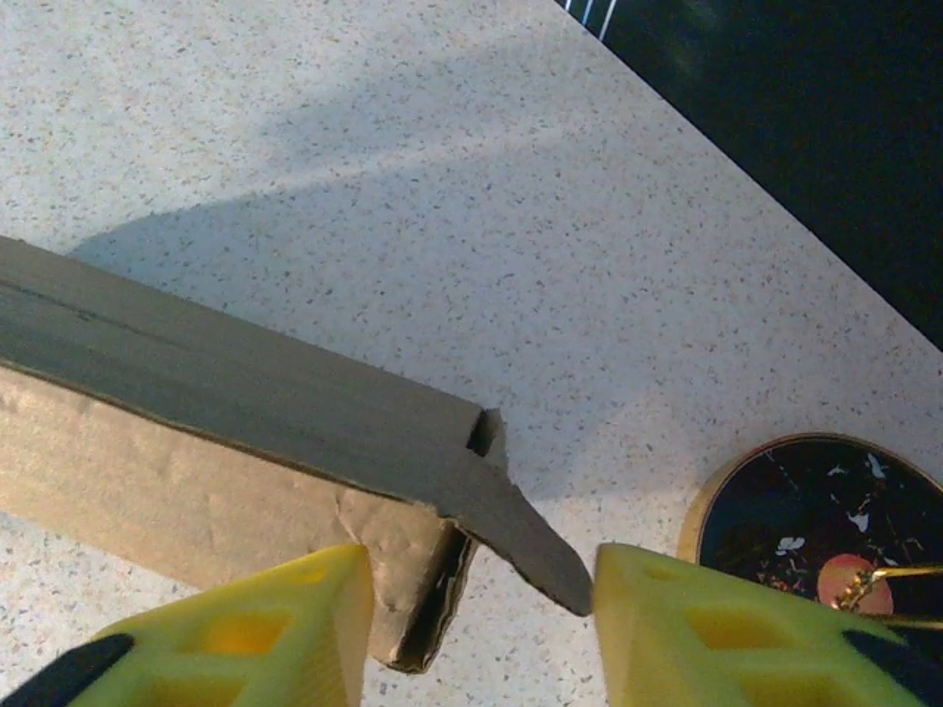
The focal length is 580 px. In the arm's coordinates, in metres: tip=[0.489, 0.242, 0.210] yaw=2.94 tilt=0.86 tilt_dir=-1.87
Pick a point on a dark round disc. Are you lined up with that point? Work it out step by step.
Dark round disc: at (819, 523)
Going straight down, the gripper lands at: (437, 593)
Error right in the image: about 0.184 m
Error up in the image: about 0.029 m
Image right, in the arm's axes = (cos(yaw), sin(yaw)) = (cos(2.94), sin(2.94)) = (-0.980, 0.200)
Image up, in the arm's axes = (-sin(yaw), cos(yaw)) = (-0.200, -0.980)
Move = error right * image right + error up * image up = 0.184 * (-0.980, 0.200) + 0.029 * (-0.200, -0.980) = (-0.186, 0.008) m
Target = tip + move = (0.489, 0.242) + (-0.186, 0.008) = (0.303, 0.250) m
Length of the move = sqrt((-0.186)^2 + 0.008^2) = 0.186 m
Lined up (within 0.02 m)? 0.186 >= 0.02, so no
